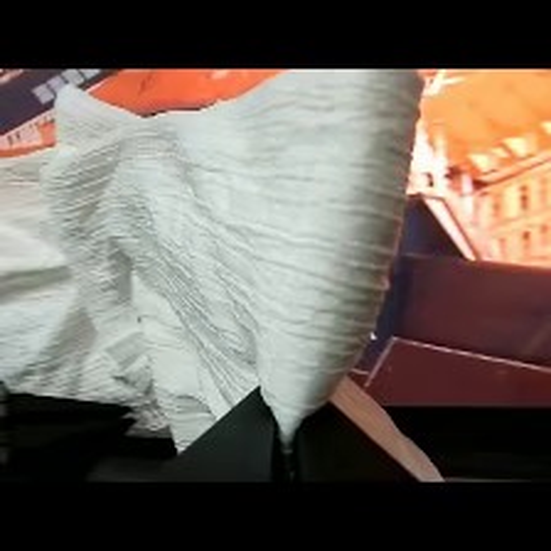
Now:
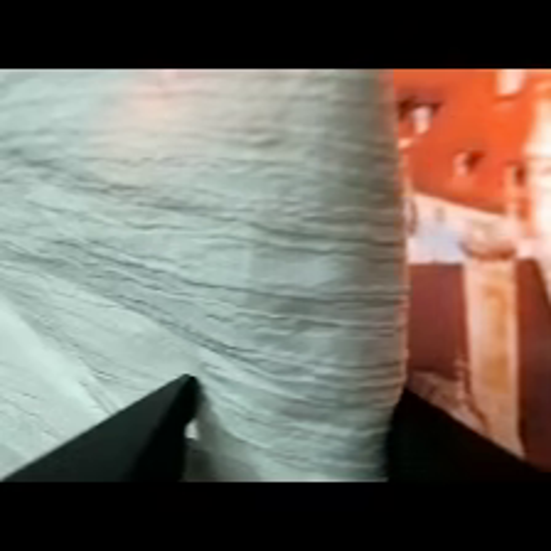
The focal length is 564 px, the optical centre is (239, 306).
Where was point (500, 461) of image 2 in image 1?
on the gripper
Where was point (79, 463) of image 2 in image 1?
on the gripper
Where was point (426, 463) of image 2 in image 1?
on the gripper
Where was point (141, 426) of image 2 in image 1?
on the gripper
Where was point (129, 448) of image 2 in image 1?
on the gripper
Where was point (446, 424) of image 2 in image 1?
on the gripper
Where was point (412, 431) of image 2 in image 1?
on the gripper
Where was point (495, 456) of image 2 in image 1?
on the gripper
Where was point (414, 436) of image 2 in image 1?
on the gripper
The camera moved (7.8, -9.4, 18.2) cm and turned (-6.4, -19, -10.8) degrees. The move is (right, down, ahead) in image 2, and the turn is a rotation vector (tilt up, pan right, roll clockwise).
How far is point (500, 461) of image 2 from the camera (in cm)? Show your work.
Same point in image 1: it moves with the camera, so can't triangulate
Depth by eye: about 11.2 cm
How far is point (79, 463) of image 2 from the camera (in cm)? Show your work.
Same point in image 1: it moves with the camera, so can't triangulate
Depth by eye: about 10.9 cm
